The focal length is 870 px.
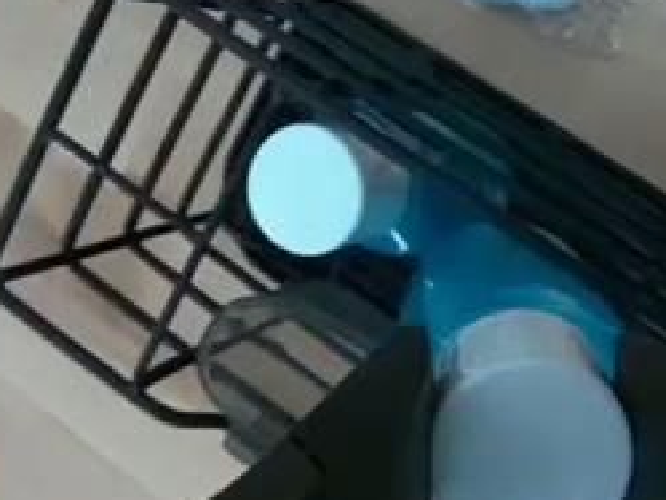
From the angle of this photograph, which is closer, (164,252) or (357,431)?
(357,431)

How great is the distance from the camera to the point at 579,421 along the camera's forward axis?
88 millimetres

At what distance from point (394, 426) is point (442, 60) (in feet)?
0.609

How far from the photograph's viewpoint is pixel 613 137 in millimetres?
236

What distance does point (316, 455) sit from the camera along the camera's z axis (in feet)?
0.240

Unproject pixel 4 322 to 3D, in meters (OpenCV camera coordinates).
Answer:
(-0.126, 0.028, 0.356)

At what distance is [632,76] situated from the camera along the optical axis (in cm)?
23.2

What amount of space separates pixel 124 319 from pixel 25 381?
5.8 centimetres

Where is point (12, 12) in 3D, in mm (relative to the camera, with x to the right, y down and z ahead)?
(-115, -87, 327)

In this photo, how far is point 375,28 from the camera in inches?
10.06

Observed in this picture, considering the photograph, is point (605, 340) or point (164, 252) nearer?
point (605, 340)

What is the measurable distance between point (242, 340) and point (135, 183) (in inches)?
5.27

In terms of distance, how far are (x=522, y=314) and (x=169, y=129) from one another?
213mm

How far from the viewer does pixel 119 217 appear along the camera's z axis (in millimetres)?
320

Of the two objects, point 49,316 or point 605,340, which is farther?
point 49,316

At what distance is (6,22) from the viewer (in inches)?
12.93

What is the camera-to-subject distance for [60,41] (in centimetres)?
31.8

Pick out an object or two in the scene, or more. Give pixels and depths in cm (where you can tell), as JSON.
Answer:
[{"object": "black wire caddy", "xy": [153, 129]}, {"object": "white cap", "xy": [522, 437], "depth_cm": 8.9}]
